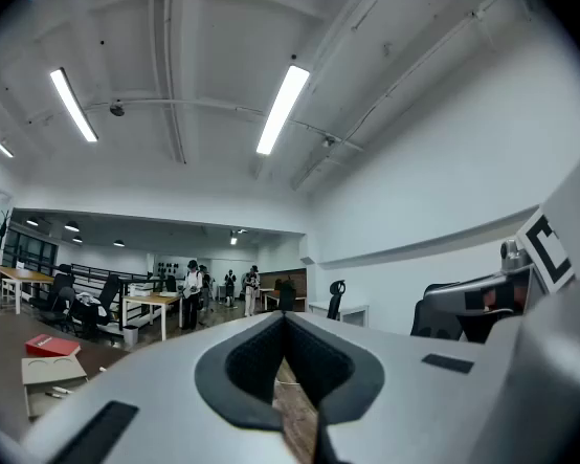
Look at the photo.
The spot at pixel (298, 181) has a depth from the camera of 10.2 feet.
As the crow flies, the spot at pixel (298, 181) to the spot at pixel (331, 141) is 4.2 feet.
The camera is separated from the spot at pixel (408, 259) by 5.2 feet.
